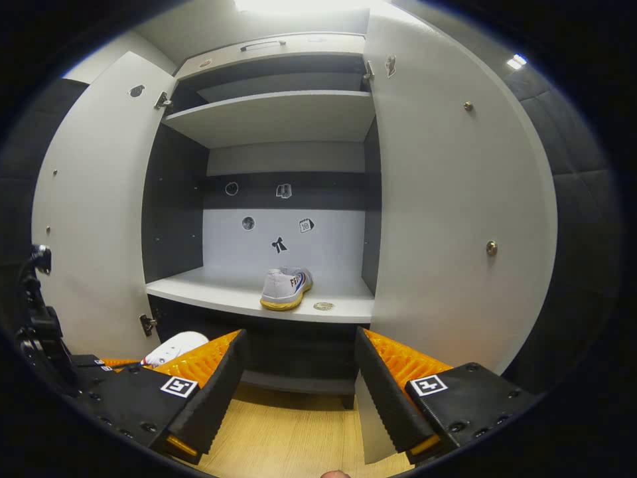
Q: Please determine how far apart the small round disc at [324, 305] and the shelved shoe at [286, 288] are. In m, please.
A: 0.08 meters
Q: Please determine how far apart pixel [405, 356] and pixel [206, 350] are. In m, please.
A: 0.12 meters
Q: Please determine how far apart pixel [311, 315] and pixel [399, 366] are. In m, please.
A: 0.24 meters
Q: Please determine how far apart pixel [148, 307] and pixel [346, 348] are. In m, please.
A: 0.48 meters
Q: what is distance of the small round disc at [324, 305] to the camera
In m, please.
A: 0.36 meters
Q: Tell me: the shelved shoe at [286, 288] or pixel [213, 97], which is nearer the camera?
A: the shelved shoe at [286, 288]
